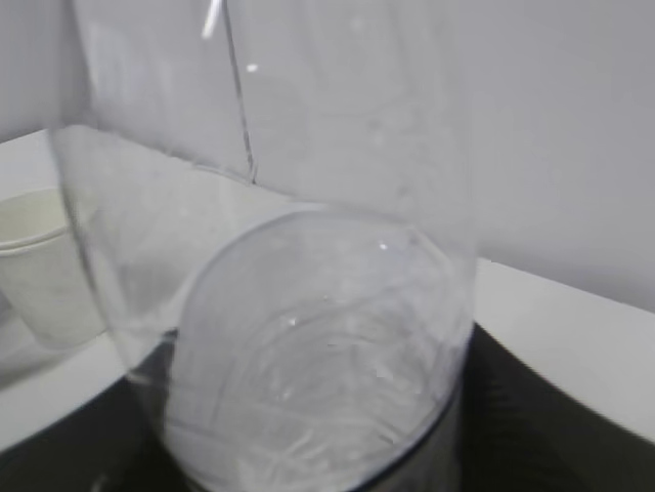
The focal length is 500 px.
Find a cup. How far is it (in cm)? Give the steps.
Position in the image: (44, 286)
Edges: (15, 197), (65, 347)
Size in pixels = √((65 - 15)² + (347 - 197)²) = 158 px
Physical size ≈ 10.8 cm
Distance from the camera = focal length × physical size / size in pixels = 500 × 10.8 / 158 = 34.2 cm
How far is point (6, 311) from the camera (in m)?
0.380
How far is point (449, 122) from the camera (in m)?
0.359
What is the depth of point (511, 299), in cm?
34.2
